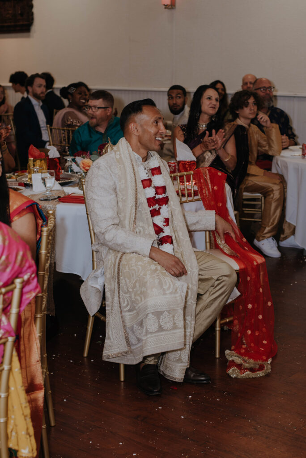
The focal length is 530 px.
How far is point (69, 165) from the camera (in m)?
3.629
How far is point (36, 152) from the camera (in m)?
3.441
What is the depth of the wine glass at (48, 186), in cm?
319.9
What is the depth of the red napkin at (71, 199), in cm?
298.0
